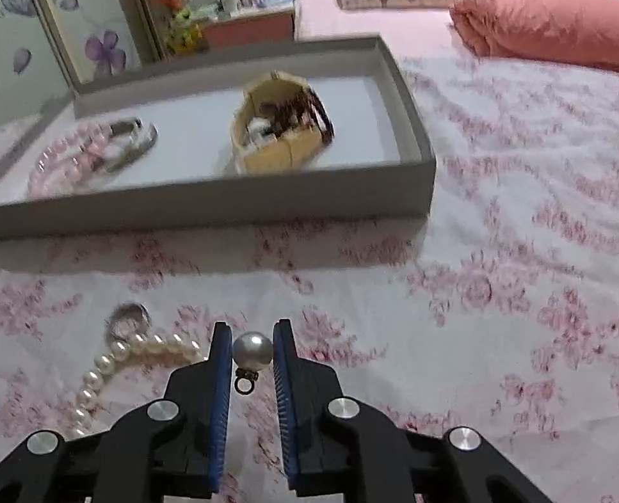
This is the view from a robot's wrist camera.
I need to know which is nearer the camera, the surface at 552,355 or the surface at 305,411.
the surface at 305,411

Between the surface at 99,157 and the surface at 271,303, which is further from where the shot was taken?
the surface at 99,157

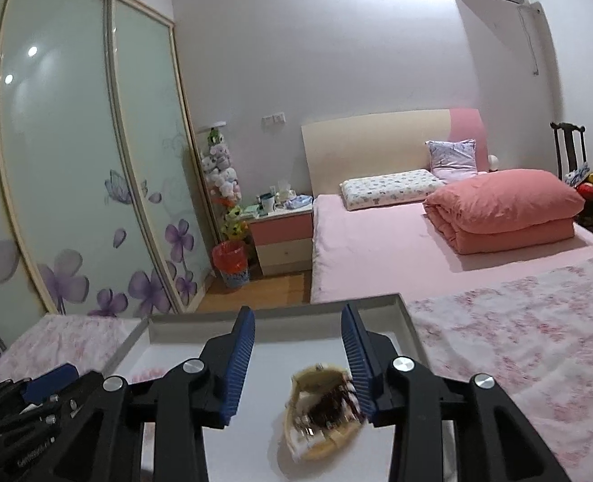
I need to know which is nearer the camera, the surface at 96,358 or the surface at 286,122.
the surface at 96,358

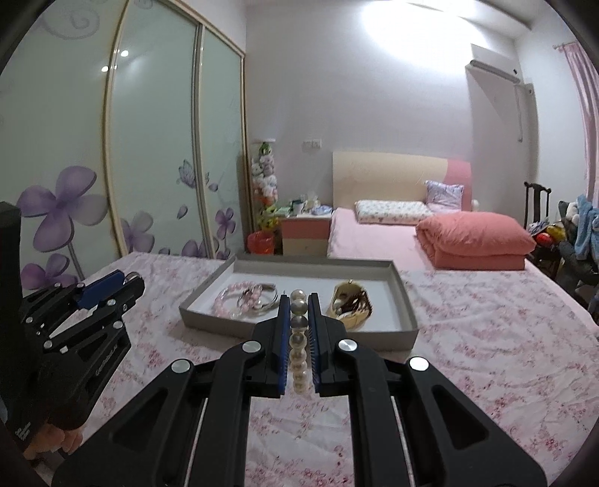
I need to know which is nearer the camera, the surface at 394,209 or the surface at 360,406.
the surface at 360,406

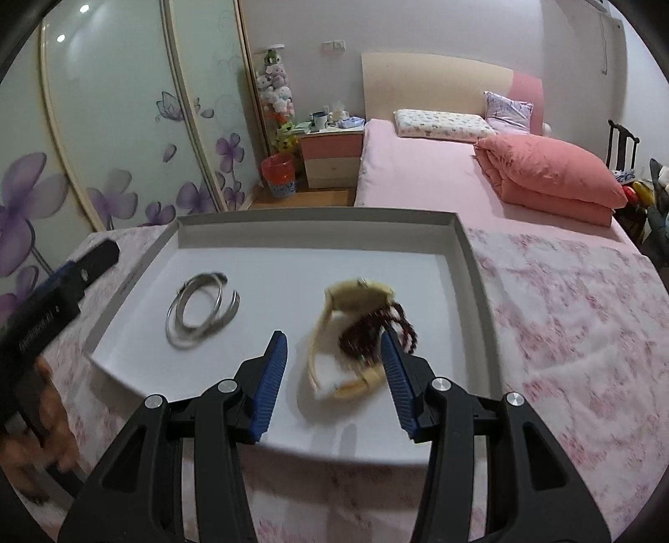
I need to know which is nearer the camera, the surface at 232,200 or the surface at 159,343.
the surface at 159,343

